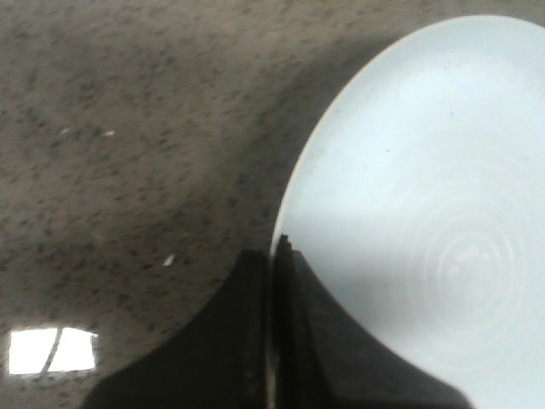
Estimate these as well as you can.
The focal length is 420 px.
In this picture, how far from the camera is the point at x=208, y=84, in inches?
7.0 inches.

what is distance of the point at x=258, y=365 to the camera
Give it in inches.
2.7 inches.

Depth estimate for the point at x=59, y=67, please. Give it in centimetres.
16.4 centimetres.

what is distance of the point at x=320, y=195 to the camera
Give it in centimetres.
15.4 centimetres.

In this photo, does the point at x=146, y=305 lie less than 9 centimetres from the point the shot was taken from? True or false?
False.

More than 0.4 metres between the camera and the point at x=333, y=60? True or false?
False.

